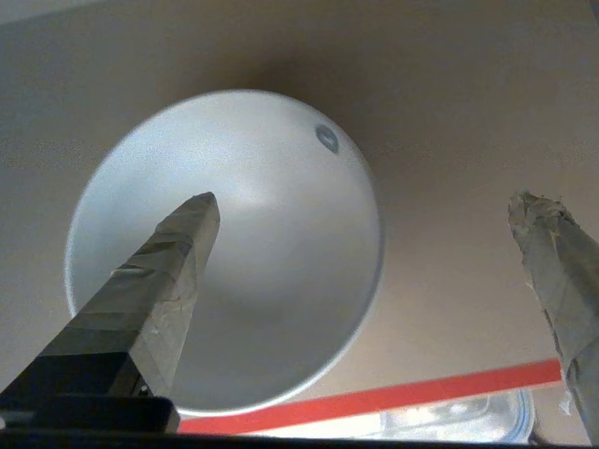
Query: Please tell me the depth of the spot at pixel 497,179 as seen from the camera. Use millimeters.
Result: Somewhere near 194 millimeters.
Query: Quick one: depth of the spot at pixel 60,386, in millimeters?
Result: 69 millimeters, roughly.
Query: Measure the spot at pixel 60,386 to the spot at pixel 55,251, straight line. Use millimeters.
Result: Somewhere around 191 millimeters.
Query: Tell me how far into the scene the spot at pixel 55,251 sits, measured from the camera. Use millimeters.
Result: Looks like 233 millimeters.
